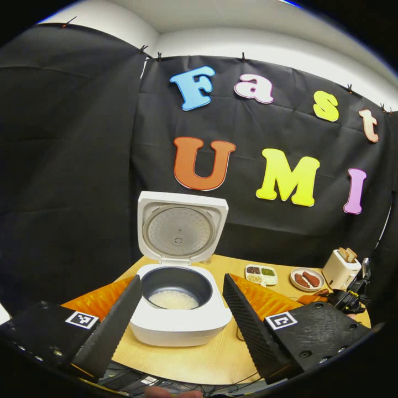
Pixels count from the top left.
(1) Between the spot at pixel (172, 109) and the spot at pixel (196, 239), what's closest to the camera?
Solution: spot at pixel (196, 239)
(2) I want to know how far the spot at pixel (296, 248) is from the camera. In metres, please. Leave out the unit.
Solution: 0.868
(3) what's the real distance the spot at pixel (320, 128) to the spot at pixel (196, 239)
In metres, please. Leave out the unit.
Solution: 0.956
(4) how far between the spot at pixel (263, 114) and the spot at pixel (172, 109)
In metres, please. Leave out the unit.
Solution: 0.526
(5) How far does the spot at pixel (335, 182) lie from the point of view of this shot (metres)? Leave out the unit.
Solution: 0.756
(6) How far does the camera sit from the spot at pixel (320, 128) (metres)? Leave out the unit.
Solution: 0.751
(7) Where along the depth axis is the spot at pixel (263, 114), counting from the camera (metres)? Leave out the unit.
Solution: 0.826
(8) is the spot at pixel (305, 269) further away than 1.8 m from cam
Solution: Nope
